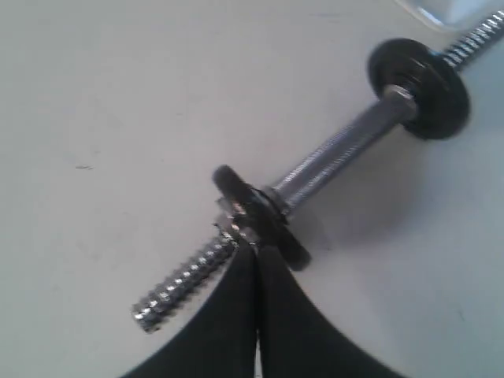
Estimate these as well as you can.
**Question:** How far are you from the bar seen at x=331, y=157? Measure from the fingertips.
**Answer:** Looks like 162mm.

**Question:** how much left or right till im lined up with the disc seen at x=264, y=224
**Answer:** Around 6mm to the right.

**Question:** By how much should the gripper move forward to bring its tips level with the disc seen at x=264, y=224?
**Answer:** Around 97mm forward.

